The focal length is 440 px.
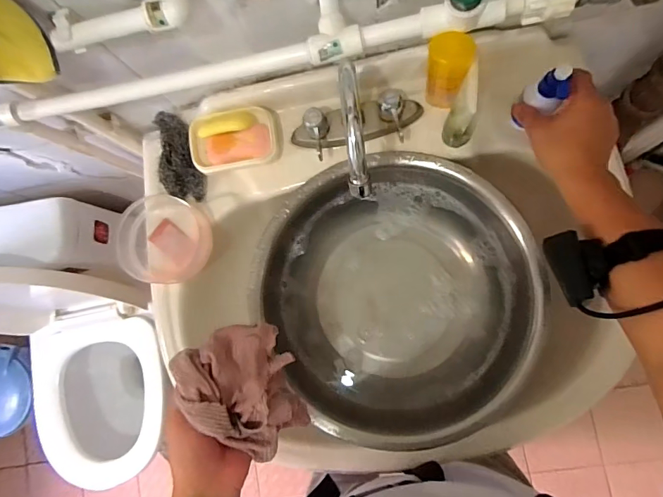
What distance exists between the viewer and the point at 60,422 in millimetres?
1081

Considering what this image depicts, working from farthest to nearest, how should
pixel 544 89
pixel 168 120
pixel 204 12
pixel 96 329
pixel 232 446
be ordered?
pixel 96 329 → pixel 168 120 → pixel 544 89 → pixel 204 12 → pixel 232 446

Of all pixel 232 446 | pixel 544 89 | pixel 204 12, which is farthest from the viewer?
pixel 544 89

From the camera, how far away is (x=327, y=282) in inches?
26.63

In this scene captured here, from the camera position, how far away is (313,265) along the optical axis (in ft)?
2.21

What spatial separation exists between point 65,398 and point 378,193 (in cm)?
98.5

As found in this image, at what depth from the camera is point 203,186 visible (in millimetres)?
639

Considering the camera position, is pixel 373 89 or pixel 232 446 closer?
pixel 232 446

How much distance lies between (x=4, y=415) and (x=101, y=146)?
1.06 metres

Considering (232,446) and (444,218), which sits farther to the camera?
(444,218)

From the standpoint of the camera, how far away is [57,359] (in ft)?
3.51

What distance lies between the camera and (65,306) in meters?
1.09

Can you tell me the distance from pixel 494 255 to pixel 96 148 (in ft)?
2.01

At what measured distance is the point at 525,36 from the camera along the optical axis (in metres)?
0.59

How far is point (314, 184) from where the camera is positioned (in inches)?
24.19

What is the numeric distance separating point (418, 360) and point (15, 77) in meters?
0.60

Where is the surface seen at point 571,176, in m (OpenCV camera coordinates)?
(0.250, -0.075, 0.457)

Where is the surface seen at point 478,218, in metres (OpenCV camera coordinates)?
(0.211, -0.043, 0.630)

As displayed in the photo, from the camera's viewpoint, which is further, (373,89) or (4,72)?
(373,89)

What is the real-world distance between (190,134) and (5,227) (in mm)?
471

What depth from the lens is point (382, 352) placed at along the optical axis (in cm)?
64.4

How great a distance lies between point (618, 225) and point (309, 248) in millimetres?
397

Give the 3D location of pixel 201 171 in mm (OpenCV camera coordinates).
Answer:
(-182, -109, 614)
